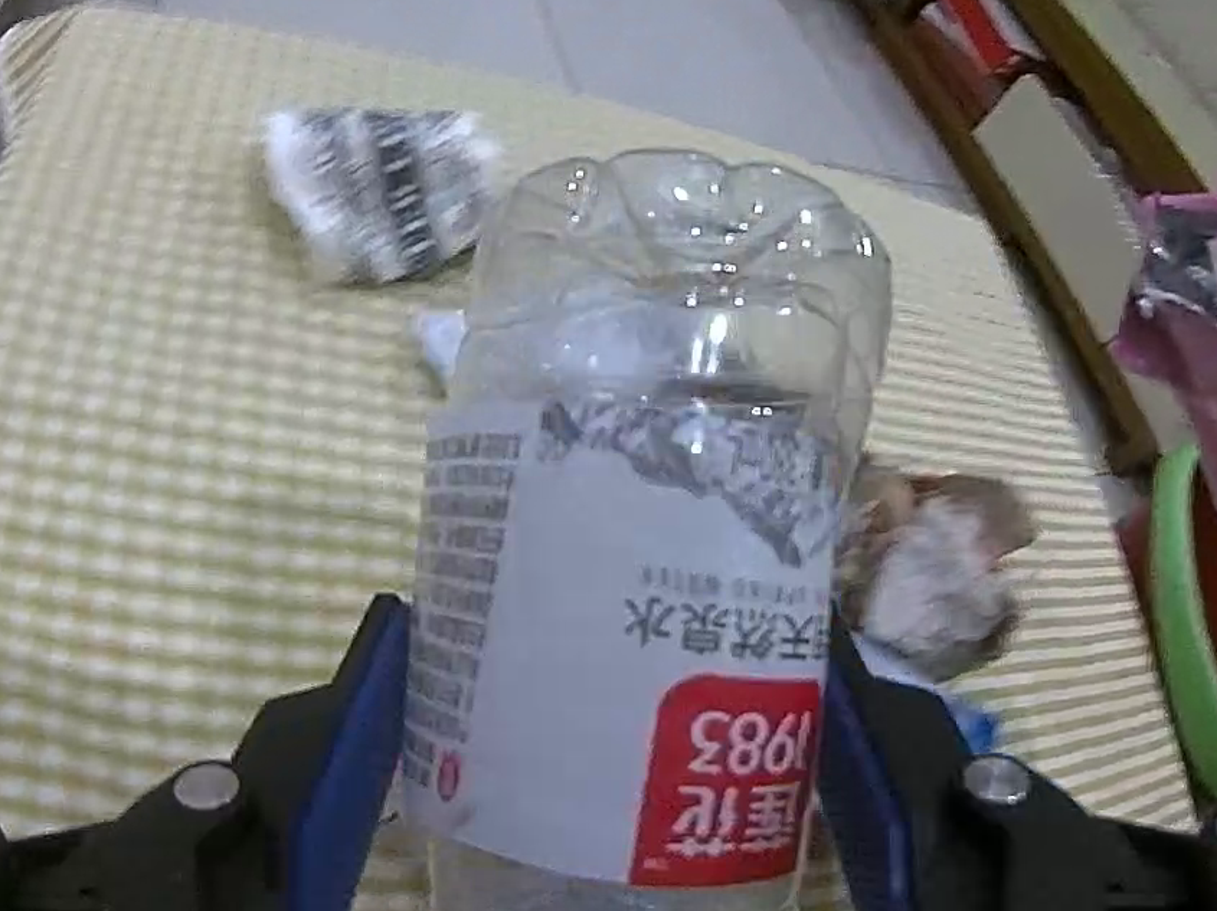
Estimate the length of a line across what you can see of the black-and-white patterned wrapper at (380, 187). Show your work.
Actual span ~ 6.4 cm
Opposite edges: (380, 110), (380, 287)
Span in pixels = 287 - 110 = 177 px
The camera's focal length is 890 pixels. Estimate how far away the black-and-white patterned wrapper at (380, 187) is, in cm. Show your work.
Depth = focal length * actual span / span in pixels = 890 * 6.4 / 177 = 32.2 cm
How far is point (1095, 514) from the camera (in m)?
0.422
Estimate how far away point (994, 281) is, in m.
0.503
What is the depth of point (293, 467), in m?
0.264
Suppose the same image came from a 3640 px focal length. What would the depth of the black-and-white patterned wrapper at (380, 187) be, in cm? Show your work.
Depth = focal length * actual span / span in pixels = 3640 * 6.4 / 177 = 131.6 cm
